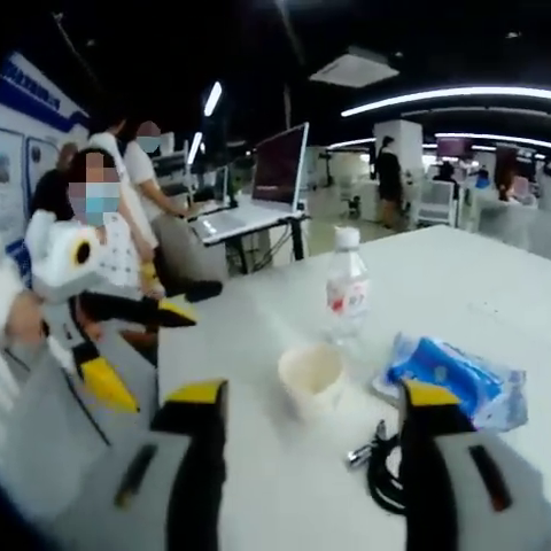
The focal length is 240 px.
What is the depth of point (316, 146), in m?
5.168
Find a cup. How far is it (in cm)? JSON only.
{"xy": [312, 373], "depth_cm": 26.4}
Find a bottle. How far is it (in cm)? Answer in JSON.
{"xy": [348, 284], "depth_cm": 31.3}
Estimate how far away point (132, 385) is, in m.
0.247
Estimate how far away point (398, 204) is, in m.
3.380
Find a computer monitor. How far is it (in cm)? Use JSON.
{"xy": [279, 155], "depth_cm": 64.3}
